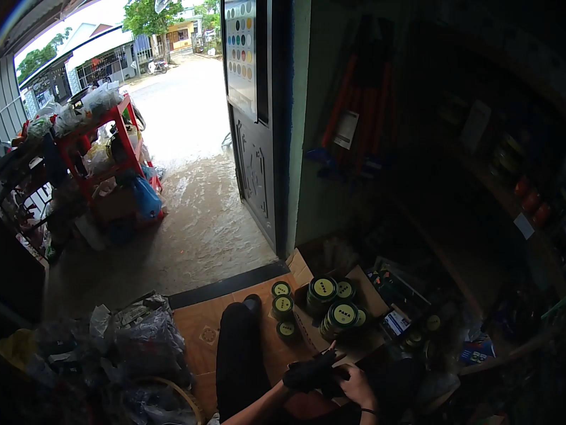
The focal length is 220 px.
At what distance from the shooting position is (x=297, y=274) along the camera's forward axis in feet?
3.44

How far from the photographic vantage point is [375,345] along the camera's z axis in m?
0.70

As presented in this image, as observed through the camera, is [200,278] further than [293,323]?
Yes

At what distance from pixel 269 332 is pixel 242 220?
2.682 feet

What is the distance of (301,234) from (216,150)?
1632 millimetres

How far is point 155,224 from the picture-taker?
4.569ft

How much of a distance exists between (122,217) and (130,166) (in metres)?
0.41

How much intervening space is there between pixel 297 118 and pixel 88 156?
1468 mm

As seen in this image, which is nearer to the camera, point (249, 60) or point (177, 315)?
point (249, 60)

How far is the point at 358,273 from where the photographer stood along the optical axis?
86.0cm

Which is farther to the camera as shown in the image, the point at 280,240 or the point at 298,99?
the point at 280,240

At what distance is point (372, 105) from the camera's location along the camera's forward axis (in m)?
0.53

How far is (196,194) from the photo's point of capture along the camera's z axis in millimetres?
1726

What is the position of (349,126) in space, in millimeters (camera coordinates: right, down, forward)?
(179, -233, 538)

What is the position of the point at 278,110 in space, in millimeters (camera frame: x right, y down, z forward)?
(-16, -335, 664)

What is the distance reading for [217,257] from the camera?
1.33 m

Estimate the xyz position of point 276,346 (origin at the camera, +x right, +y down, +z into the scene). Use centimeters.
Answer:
(-3.4, 66.2, 93.4)

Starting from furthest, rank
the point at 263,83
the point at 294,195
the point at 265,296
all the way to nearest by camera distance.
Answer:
the point at 265,296, the point at 294,195, the point at 263,83

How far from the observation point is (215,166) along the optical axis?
1.98 m

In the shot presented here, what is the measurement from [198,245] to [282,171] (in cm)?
87.1

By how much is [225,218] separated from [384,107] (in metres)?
1.28

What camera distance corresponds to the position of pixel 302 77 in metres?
0.51

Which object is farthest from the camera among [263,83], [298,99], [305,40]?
[263,83]
